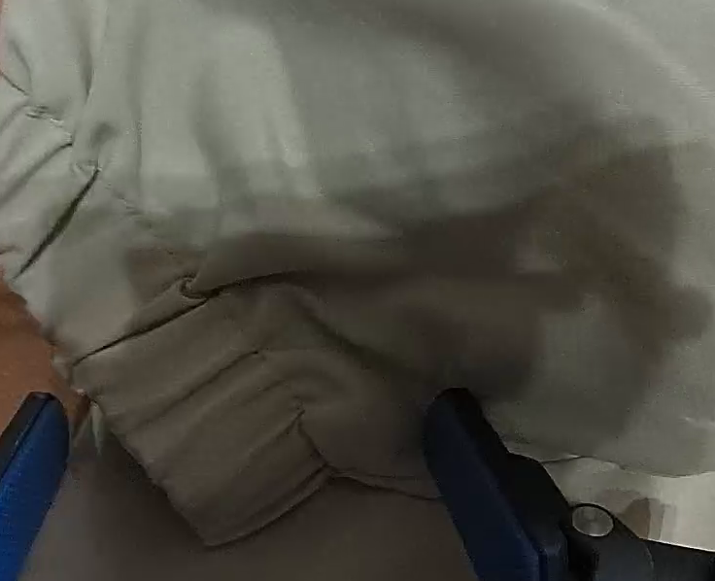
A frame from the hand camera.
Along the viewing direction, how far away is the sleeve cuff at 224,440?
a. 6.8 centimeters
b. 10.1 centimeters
b
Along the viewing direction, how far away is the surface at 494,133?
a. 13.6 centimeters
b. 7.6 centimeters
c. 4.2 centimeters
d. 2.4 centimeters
b
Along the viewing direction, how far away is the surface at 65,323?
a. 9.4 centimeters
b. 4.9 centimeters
a
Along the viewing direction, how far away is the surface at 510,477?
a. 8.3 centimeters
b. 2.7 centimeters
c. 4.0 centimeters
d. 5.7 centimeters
a
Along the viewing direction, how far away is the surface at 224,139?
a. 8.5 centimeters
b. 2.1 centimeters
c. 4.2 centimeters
a
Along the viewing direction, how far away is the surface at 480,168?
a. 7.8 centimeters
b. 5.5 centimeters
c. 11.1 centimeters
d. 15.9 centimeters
a
